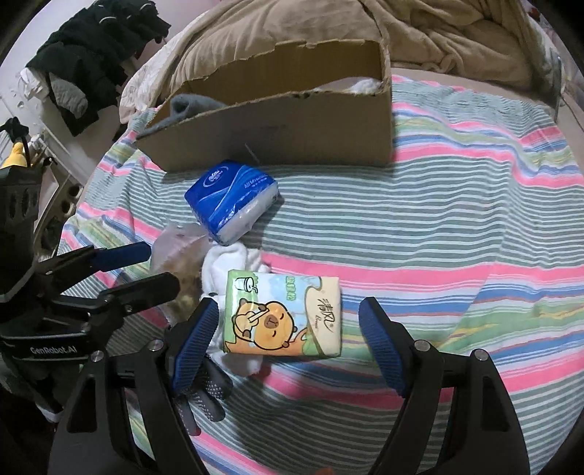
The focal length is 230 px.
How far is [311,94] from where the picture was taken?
11.1 cm

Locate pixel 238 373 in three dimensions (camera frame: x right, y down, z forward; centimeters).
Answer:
(-3.2, 8.6, 12.3)

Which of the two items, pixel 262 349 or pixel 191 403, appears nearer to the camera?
pixel 262 349

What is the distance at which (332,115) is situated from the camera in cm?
12.2

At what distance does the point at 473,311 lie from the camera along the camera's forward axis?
0.088 meters

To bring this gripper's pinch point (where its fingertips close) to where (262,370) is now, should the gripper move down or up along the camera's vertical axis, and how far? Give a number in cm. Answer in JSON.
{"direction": "down", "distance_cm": 5.3}

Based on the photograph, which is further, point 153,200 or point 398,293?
point 153,200

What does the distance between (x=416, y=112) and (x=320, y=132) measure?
0.405ft

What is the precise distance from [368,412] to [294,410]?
46mm

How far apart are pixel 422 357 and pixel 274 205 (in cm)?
13.7

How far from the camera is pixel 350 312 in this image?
0.422 ft

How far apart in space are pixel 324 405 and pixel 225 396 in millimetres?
77

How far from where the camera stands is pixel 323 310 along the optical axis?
0.384 feet

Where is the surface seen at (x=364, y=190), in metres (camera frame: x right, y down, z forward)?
(0.053, -0.035, 0.150)

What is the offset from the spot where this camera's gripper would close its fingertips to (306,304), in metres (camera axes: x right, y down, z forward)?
(0.009, -0.002, -0.013)

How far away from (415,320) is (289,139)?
144 millimetres

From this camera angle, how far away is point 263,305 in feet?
0.371

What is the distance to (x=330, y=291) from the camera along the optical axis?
0.398 ft

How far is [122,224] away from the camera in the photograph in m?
0.220

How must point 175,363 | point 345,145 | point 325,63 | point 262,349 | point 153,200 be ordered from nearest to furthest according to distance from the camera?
1. point 175,363
2. point 262,349
3. point 345,145
4. point 325,63
5. point 153,200

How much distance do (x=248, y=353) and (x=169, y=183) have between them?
215mm

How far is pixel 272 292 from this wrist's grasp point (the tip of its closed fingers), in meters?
0.018

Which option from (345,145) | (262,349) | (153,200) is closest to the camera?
(262,349)

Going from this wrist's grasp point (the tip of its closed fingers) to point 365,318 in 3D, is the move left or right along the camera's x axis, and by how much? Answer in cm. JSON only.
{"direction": "right", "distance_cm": 3.7}

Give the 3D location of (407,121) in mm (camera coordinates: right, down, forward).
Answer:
(108, -106, 163)

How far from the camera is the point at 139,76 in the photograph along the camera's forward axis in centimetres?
52.5
